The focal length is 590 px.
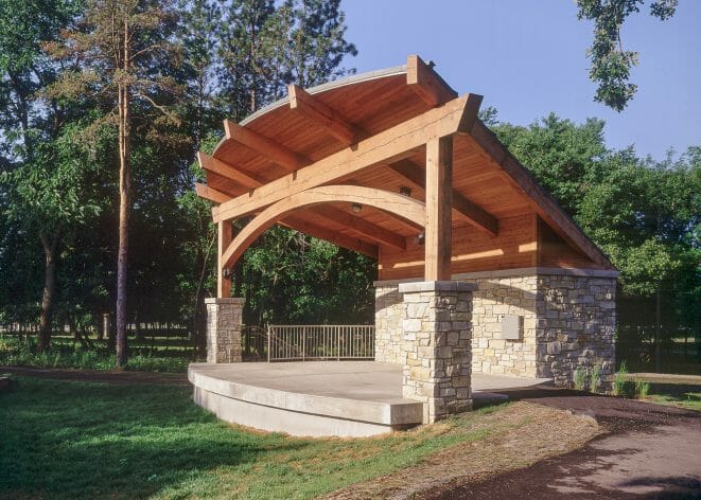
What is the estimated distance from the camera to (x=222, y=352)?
557 inches

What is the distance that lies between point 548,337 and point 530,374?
2.46 ft

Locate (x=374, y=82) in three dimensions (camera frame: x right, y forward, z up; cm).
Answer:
(35, 831, 239)

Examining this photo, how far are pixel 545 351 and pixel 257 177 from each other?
7.27m

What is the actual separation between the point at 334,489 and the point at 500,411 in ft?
9.40

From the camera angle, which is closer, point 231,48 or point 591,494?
point 591,494

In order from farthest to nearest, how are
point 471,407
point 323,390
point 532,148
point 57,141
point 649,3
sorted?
point 532,148 → point 57,141 → point 649,3 → point 323,390 → point 471,407

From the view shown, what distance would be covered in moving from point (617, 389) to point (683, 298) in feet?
36.0

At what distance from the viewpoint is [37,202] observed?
61.7 ft

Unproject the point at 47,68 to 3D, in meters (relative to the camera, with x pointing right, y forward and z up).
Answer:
(-11.14, 21.48, 6.68)

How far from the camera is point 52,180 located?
1911 centimetres

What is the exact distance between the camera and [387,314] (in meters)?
15.2

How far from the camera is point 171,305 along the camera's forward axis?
77.9 ft

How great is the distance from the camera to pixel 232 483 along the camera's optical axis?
21.0ft

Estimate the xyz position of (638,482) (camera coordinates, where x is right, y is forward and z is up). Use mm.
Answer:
(2309, 4684, -1863)

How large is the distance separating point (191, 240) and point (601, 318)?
1596 centimetres

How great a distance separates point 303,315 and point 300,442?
42.2 ft

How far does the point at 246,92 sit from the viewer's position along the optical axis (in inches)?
907

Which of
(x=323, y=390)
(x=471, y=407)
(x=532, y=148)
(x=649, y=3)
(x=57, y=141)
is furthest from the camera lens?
(x=532, y=148)

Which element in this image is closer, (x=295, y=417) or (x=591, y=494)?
(x=591, y=494)

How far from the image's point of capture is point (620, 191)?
64.8 ft

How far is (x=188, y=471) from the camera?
22.7ft
